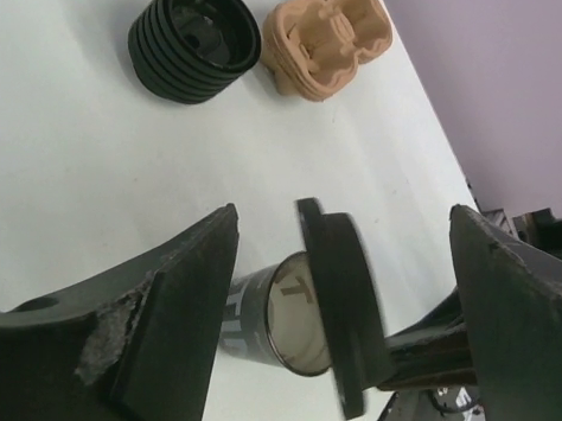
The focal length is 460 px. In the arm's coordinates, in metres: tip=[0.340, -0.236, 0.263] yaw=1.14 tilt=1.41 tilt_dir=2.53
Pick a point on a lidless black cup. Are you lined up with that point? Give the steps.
Lidless black cup: at (293, 336)
Going straight down, the gripper lands at: (67, 299)
Offset right in the image ≈ 0.171 m
Offset up in the image ≈ -0.015 m
Image right, in the arm's axes = (cos(yaw), sin(yaw)) = (cos(1.14), sin(1.14)) = (0.418, 0.909)
Image up, in the arm's axes = (-sin(yaw), cos(yaw)) = (-0.909, 0.418)
Move = offset right × image right + offset up × image up = 0.171 × (0.418, 0.909) + (-0.015) × (-0.909, 0.418) = (0.085, 0.149) m
Target = tip + move = (0.340, -0.236) + (0.085, 0.149) = (0.425, -0.087) m
Length of the move = √(0.085² + 0.149²) = 0.172 m
Lined up (within 0.02 m)? 0.172 ≥ 0.02, so no
